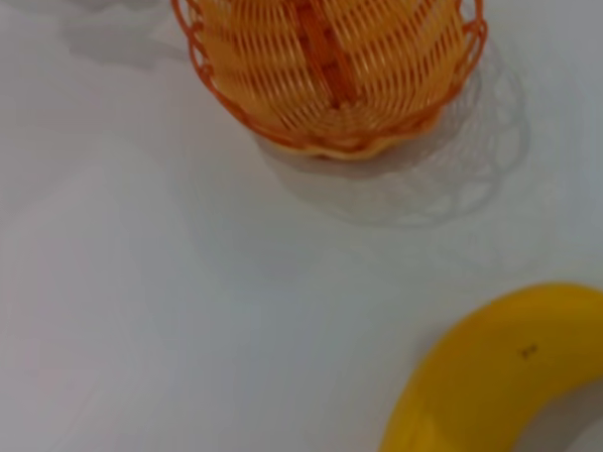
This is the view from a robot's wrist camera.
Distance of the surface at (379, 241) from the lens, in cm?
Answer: ~24.4 cm.
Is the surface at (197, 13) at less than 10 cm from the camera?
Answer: No.
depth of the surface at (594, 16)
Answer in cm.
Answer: ~29.0 cm.
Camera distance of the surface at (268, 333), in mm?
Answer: ~230 mm.
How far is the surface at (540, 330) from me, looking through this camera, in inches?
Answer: ~7.9 in.
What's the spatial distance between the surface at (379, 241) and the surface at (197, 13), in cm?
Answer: ~13.4 cm.
